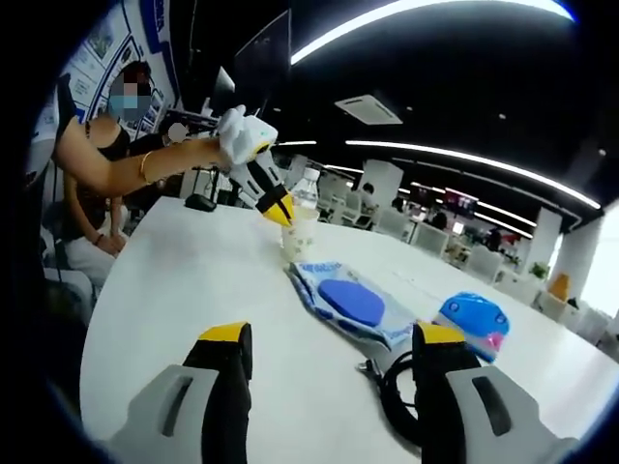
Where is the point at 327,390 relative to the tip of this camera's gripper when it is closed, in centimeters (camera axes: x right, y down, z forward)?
(-1.2, 7.2, 0.8)

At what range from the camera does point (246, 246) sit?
37.6cm

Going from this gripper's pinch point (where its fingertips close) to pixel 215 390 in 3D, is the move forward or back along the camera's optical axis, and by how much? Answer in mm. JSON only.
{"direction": "back", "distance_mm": 79}

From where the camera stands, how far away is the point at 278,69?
2.013 feet

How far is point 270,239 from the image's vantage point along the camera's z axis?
47.3cm

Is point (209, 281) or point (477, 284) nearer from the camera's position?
point (209, 281)

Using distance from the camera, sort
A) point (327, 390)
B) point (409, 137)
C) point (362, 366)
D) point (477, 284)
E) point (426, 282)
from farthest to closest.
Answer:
point (409, 137) > point (477, 284) > point (426, 282) > point (362, 366) > point (327, 390)

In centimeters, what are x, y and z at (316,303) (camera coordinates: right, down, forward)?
(-1.4, 8.6, 25.4)

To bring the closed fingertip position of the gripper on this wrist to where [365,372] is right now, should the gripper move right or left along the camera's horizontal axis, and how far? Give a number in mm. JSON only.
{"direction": "right", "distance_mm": 25}

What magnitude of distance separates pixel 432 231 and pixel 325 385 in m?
2.824

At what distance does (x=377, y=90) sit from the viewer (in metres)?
2.583

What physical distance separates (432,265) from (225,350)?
0.897 m

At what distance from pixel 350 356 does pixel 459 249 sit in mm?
3049

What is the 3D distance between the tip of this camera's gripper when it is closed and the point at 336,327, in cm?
11.5

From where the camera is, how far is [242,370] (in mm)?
72

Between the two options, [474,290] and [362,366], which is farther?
[474,290]

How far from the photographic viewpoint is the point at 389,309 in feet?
0.884

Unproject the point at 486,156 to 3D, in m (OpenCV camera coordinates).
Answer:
(3.074, -1.559, 2.919)

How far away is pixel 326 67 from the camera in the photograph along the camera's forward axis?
2422 millimetres

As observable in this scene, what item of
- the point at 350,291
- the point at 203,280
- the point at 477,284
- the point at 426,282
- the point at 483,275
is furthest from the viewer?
the point at 483,275

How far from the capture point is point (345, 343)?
20.5cm

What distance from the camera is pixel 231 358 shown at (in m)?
0.069

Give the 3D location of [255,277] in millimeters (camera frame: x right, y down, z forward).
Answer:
(-104, 60, 281)

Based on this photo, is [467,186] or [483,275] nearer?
[483,275]

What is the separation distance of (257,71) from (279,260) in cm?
91.7

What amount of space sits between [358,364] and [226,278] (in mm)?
194

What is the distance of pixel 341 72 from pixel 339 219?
280.6 cm
